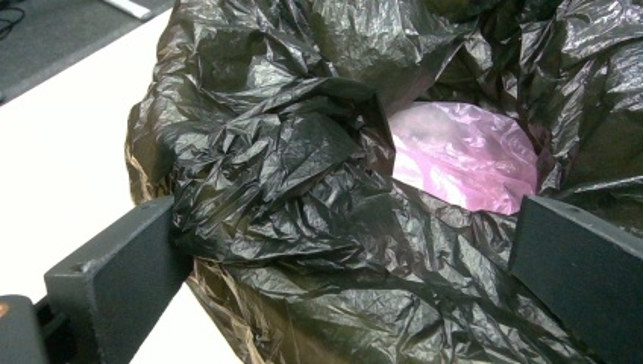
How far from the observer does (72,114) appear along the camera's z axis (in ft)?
1.218

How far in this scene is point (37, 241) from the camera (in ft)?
0.932

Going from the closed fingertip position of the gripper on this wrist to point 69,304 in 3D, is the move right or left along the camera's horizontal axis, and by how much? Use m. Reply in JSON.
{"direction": "left", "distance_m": 0.052}

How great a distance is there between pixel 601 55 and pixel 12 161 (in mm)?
485

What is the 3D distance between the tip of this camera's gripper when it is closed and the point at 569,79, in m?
0.148

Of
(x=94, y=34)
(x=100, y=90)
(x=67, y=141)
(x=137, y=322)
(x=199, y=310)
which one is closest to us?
(x=137, y=322)

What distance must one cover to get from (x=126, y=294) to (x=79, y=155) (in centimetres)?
35.0

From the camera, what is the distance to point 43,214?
29.9cm

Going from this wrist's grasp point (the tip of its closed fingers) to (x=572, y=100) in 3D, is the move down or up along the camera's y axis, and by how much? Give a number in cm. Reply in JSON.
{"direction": "up", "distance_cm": 5.0}

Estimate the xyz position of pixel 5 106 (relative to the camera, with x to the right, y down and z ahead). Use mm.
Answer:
(-363, -86, 375)

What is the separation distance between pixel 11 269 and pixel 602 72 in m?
0.428

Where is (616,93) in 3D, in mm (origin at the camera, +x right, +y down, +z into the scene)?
(135, -41, 150)

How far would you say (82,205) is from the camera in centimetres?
30.5

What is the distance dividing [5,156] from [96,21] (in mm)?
1687

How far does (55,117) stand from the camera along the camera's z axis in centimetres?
36.8

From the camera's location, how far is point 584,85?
0.165 m

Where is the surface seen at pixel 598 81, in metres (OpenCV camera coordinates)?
(0.135, -0.049, 0.159)

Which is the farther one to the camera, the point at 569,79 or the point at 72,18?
the point at 72,18

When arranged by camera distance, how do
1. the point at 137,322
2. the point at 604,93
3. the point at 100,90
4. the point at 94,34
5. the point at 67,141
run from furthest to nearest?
the point at 94,34 → the point at 100,90 → the point at 67,141 → the point at 604,93 → the point at 137,322

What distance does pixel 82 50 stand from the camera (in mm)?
1487

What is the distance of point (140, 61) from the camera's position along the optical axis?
42.5cm

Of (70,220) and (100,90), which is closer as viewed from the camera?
(70,220)

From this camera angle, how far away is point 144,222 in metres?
0.071

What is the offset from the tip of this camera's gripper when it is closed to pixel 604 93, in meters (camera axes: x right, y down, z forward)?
(0.125, -0.050, 0.042)

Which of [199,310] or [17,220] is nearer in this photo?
[199,310]

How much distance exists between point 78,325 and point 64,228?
30.2 cm

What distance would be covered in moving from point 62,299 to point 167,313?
0.753 feet
